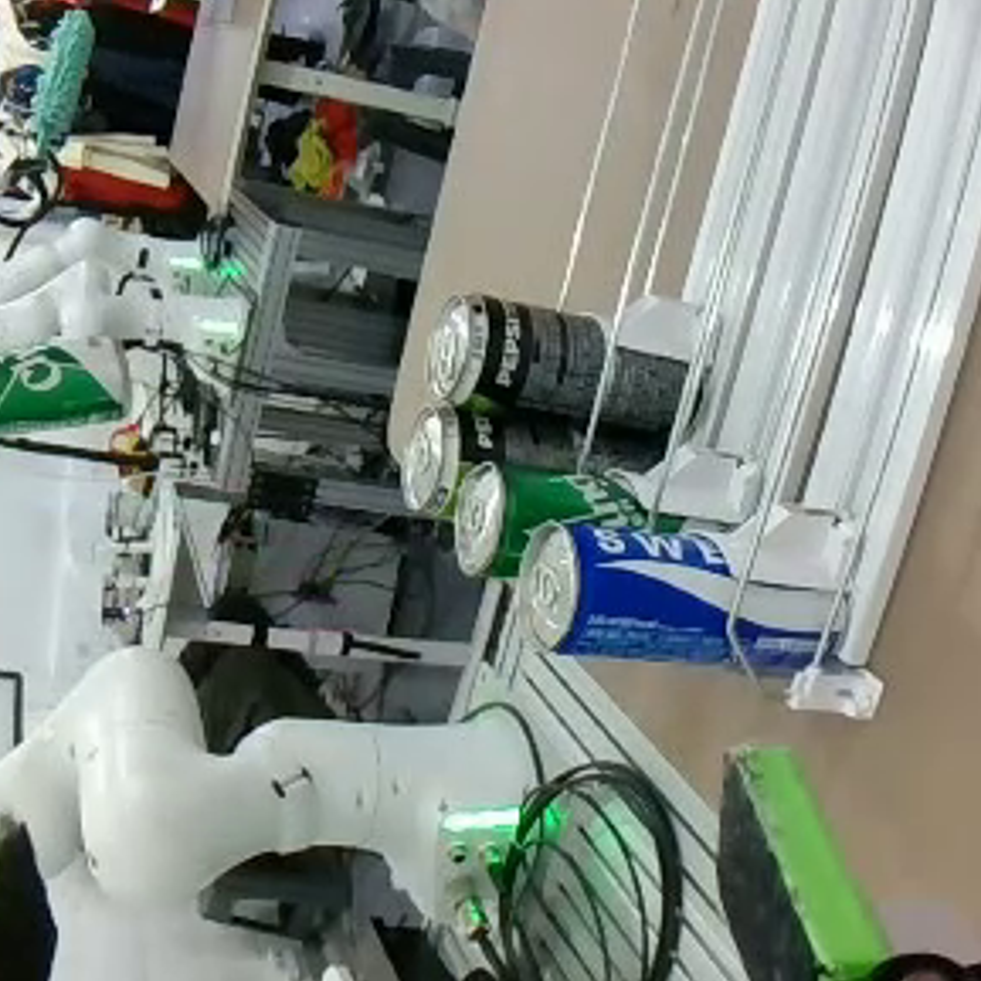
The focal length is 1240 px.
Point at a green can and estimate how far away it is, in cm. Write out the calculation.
Location: (507, 504)
Edges: (456, 522), (677, 522)
Apparent size = 677 - 456 = 221 px
Actual size ≈ 10.3 cm
Distance from the camera = focal length · actual size / apparent size = 1240 · 10.3 / 221 = 57.8 cm
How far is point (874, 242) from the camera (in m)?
0.530
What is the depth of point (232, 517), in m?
3.223
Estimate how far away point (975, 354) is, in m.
0.467
